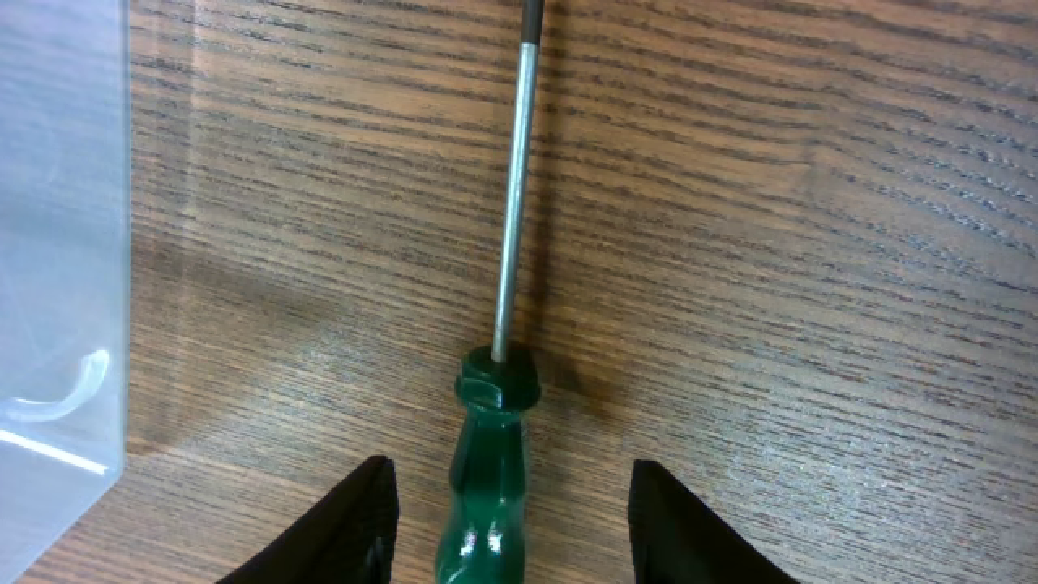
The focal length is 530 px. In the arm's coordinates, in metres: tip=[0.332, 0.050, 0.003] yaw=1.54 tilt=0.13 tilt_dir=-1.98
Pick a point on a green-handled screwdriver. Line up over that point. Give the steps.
Green-handled screwdriver: at (492, 471)
Where the gripper would land: (516, 466)
Gap right in the image: about -0.005 m
Gap up in the image: about -0.001 m
Image right, in the arm's axes = (cos(yaw), sin(yaw)) = (cos(1.54), sin(1.54)) = (0.031, 1.000)
Image up, in the arm's axes = (-sin(yaw), cos(yaw)) = (-1.000, 0.031)
Move = gap right * image right + gap up * image up = -0.005 * (0.031, 1.000) + (-0.001) * (-1.000, 0.031) = (0.001, -0.005) m
New position = tip + move = (0.332, 0.050) + (0.001, -0.005) = (0.333, 0.045) m
Distance to move = sqrt(0.001^2 + (-0.005)^2) = 0.005 m
Lined up to begin with (within 0.02 m)? 0.005 < 0.02, so yes
